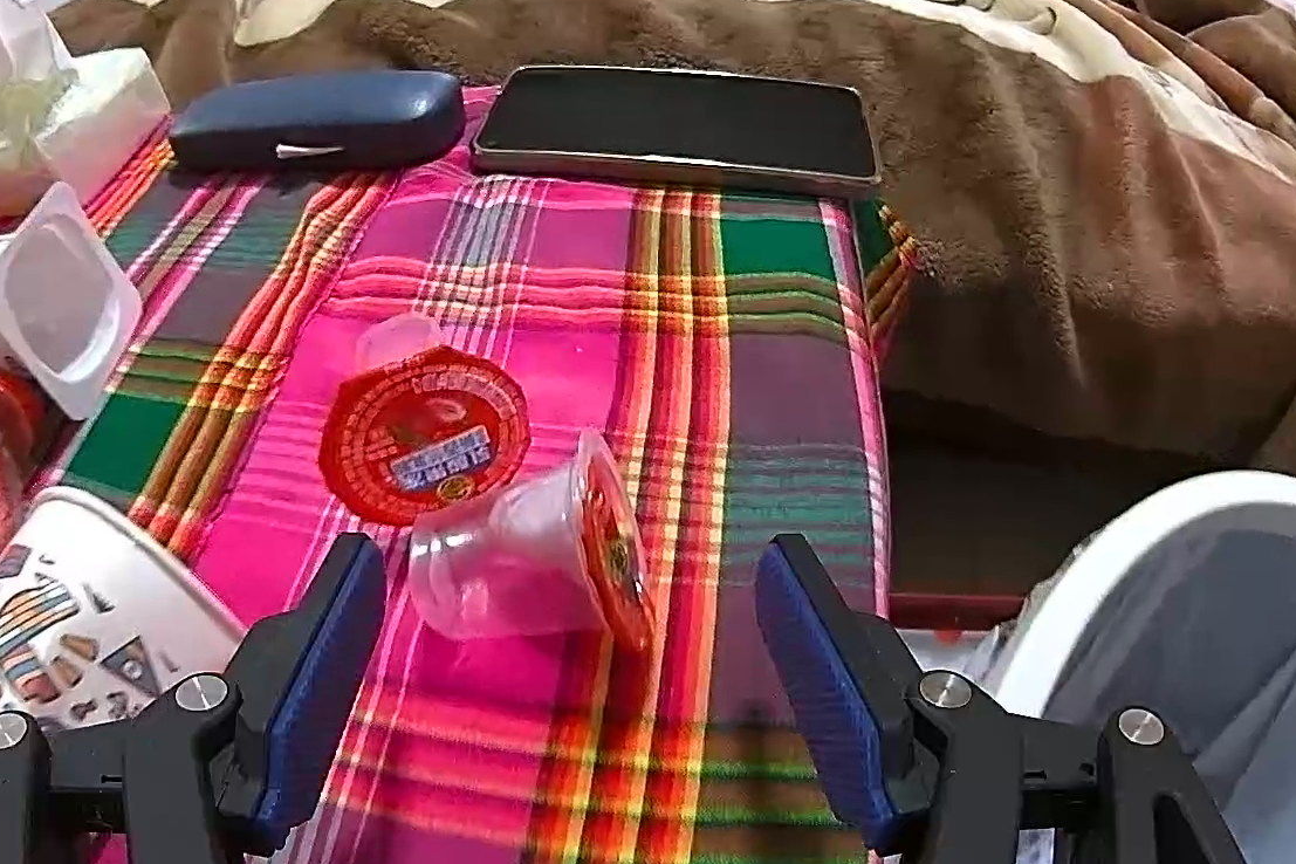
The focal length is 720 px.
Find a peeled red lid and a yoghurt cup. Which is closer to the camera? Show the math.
Peeled red lid: at (430, 438), depth ≈ 15.1 cm
Yoghurt cup: at (55, 297), depth ≈ 19.2 cm
Compare the depths: 15.1 < 19.2
Closer to the camera: peeled red lid
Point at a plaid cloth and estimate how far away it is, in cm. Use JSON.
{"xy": [699, 321], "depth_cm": 20.3}
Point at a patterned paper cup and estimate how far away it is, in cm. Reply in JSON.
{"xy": [90, 625], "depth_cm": 11.9}
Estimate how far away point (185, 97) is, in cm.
46.3
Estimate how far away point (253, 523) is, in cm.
16.7
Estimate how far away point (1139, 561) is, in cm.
13.0
